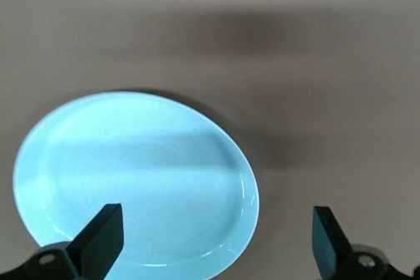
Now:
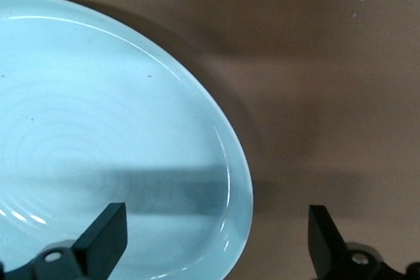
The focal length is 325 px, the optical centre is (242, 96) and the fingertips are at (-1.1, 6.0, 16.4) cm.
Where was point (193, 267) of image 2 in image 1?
[227, 243]
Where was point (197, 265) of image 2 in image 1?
[228, 241]
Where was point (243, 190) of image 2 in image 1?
[251, 189]
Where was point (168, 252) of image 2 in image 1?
[210, 237]
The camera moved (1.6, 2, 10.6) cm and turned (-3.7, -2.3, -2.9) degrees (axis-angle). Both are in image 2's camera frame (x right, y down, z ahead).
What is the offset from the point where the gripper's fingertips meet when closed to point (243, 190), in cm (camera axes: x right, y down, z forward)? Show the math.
Same point in image 1: (251, 189)
Lens distortion: too large to triangulate
Estimated depth ≈ 15.9 cm
Right of the camera = (x - centre x) × depth / focal length = (243 - 242) × 15.9 / 325 = 0.0 cm
Down from the camera = (y - centre y) × depth / focal length = (190 - 96) × 15.9 / 325 = 4.6 cm
From the fingertips = (right, down, depth) - fingertips = (0.0, 4.6, 15.9) - (-1.1, 6.0, 16.4) = (1.1, -1.4, -0.5) cm
Between the fingers? maybe
